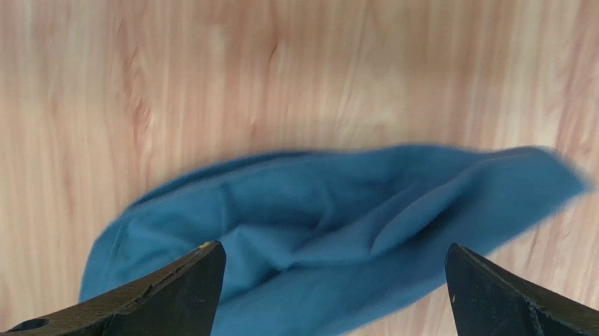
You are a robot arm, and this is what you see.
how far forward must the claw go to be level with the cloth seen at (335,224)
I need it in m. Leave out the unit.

0.08

